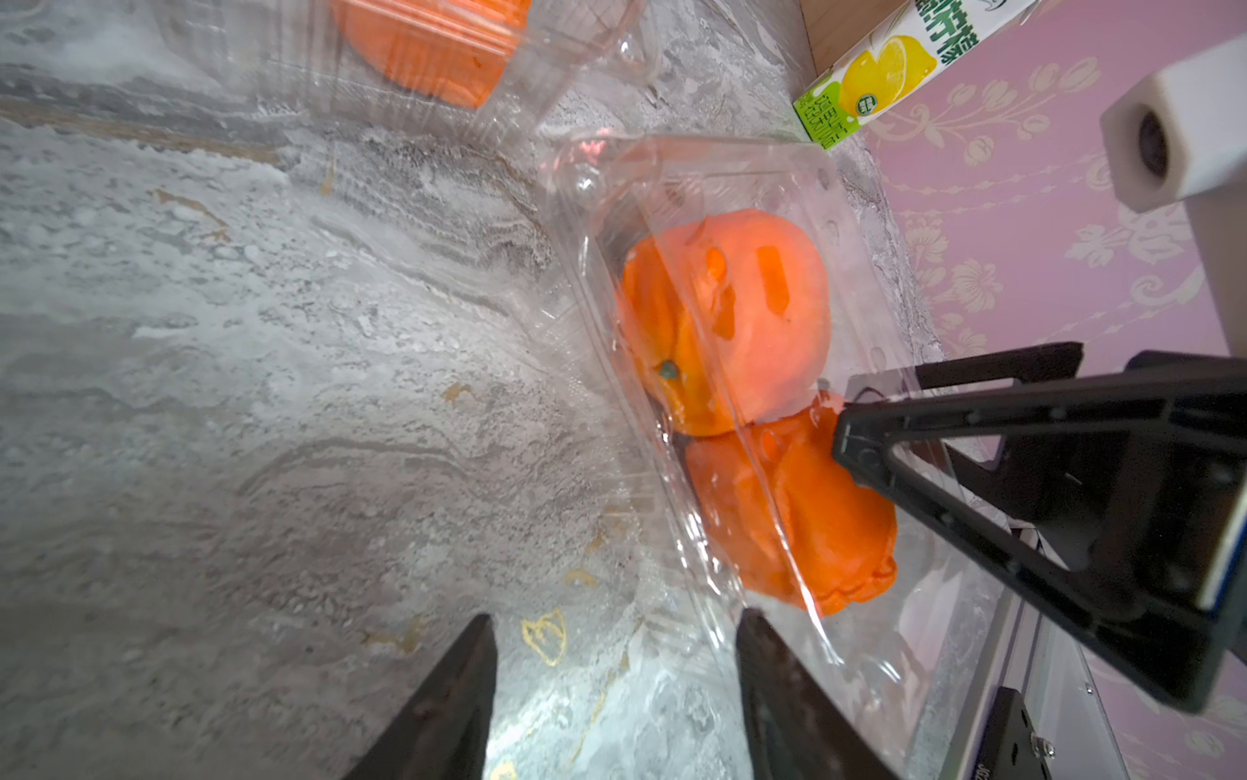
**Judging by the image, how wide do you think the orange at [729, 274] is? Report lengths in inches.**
2.9 in

